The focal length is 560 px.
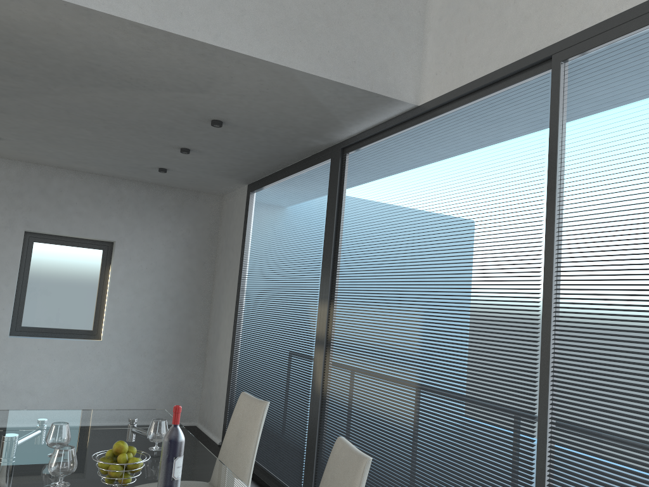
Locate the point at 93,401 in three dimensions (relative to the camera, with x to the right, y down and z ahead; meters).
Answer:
(-2.47, 1.69, 6.01)

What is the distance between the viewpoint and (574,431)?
216 cm

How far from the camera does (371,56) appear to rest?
3.23m

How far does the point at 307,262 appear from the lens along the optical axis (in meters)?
4.49

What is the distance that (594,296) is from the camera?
2158 millimetres

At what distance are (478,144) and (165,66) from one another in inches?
69.0

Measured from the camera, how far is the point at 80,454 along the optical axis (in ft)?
7.98

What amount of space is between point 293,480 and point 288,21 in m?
3.18

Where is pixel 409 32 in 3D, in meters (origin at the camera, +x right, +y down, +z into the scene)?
(0.51, -1.26, 3.37)

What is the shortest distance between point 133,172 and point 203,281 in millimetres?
1511

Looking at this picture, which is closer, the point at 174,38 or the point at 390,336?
the point at 174,38

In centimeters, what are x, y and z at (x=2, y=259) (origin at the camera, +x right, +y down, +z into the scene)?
(-327, 16, 570)

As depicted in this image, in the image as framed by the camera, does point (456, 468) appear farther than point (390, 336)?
No

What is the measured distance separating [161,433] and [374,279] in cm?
161

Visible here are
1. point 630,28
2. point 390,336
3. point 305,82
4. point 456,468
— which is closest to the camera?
point 630,28

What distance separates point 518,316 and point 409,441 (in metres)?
1.00

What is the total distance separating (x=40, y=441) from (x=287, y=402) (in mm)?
2159

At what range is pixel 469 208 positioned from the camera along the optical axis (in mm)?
2842

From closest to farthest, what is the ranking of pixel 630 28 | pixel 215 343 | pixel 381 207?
pixel 630 28
pixel 381 207
pixel 215 343

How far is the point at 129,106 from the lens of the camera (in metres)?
3.83

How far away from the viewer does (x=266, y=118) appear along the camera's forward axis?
3.84 meters

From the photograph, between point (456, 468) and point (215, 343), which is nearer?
point (456, 468)

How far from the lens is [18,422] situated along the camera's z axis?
114 inches
